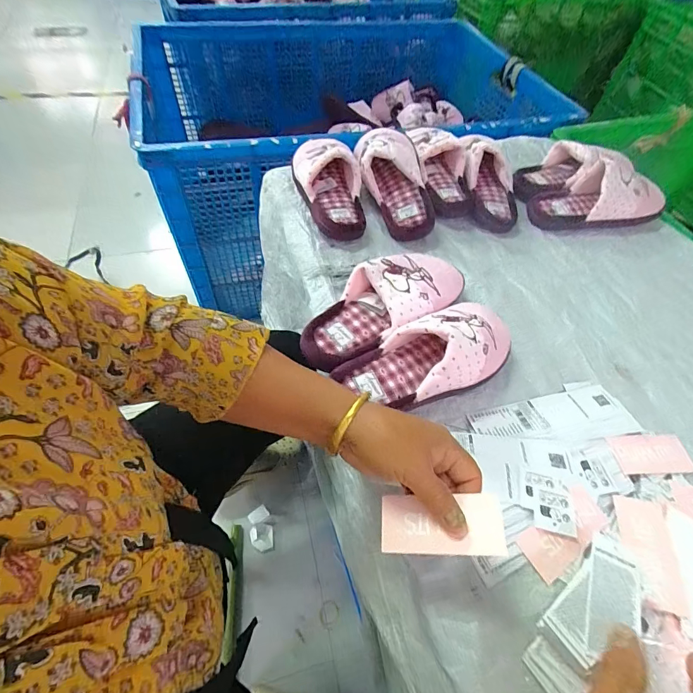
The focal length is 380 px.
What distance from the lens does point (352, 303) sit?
0.482 metres

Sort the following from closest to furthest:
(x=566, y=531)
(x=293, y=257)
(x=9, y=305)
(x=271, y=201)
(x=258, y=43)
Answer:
(x=9, y=305)
(x=566, y=531)
(x=293, y=257)
(x=271, y=201)
(x=258, y=43)

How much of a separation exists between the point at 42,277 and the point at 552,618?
442 mm

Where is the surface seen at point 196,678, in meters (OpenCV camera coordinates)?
(-0.117, 0.260, 0.295)

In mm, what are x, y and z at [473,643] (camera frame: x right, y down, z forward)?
(104, 243, 309)

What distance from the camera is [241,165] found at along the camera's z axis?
0.739 metres

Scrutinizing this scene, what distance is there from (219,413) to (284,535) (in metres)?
0.590

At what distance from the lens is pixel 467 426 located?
42.2cm

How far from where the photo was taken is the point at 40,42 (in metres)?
1.706

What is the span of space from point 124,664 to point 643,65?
257.6 centimetres

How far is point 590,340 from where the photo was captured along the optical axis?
1.691 ft

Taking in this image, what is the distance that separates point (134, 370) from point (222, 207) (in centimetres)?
61.9

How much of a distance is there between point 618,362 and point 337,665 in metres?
0.709

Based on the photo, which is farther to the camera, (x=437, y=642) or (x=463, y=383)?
(x=463, y=383)

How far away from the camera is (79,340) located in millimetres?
241

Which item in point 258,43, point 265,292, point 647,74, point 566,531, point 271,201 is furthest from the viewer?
point 647,74

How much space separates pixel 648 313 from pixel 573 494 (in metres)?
0.335

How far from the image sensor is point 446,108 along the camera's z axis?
1252 millimetres

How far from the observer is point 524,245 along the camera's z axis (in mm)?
612

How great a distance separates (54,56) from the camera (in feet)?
5.666

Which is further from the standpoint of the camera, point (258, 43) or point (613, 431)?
point (258, 43)

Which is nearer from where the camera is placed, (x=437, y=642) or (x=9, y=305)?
(x=9, y=305)

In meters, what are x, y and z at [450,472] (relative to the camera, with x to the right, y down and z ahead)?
(0.088, 0.106, 0.317)
